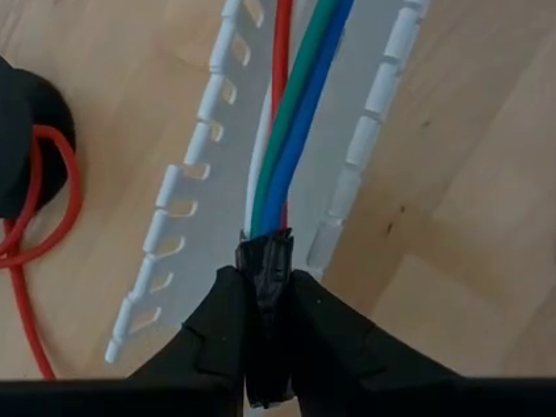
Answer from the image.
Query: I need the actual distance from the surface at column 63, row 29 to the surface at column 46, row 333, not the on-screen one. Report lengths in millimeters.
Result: 134 millimeters
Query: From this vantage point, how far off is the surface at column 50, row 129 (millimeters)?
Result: 159 millimeters
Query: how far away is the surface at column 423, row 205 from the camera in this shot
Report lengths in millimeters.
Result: 153 millimeters
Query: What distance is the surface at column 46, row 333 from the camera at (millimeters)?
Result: 177 millimeters
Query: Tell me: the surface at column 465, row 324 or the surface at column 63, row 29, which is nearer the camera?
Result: the surface at column 465, row 324
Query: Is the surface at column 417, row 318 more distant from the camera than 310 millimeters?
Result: no
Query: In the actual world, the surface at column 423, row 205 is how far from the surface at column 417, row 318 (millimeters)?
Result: 39 millimeters
